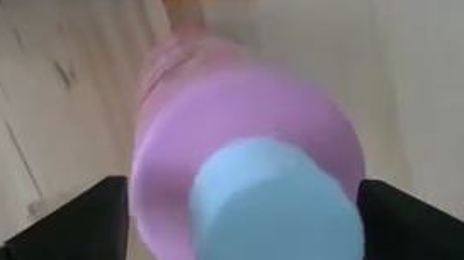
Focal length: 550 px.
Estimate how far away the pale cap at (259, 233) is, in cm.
8.2
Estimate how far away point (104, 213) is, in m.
0.088
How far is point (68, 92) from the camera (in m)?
0.241
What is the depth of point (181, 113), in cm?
10.4
